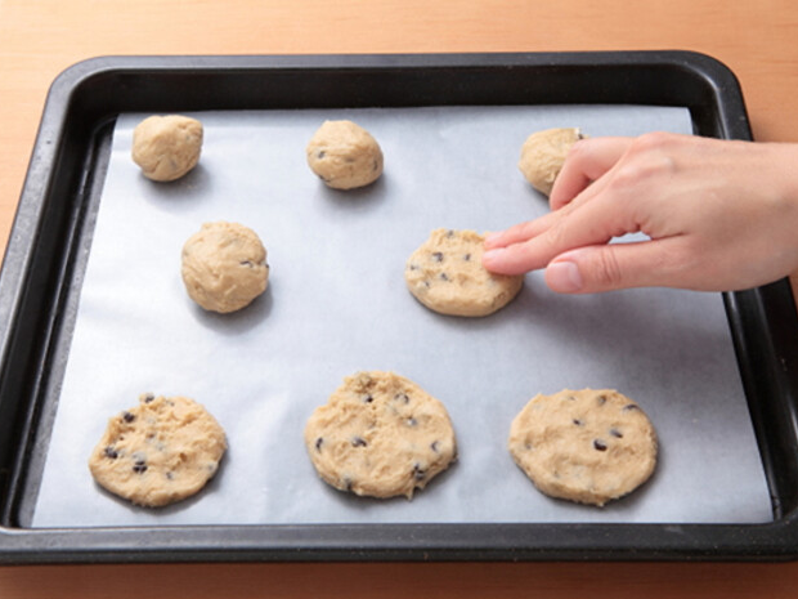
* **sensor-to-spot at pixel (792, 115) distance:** 71.1 centimetres.
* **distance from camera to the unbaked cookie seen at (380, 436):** 58.7 centimetres.
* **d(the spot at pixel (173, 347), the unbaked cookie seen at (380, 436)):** 11.0 centimetres.
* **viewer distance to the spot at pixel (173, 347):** 62.5 centimetres.
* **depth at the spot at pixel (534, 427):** 58.4 centimetres.
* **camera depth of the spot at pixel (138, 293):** 64.2 centimetres.
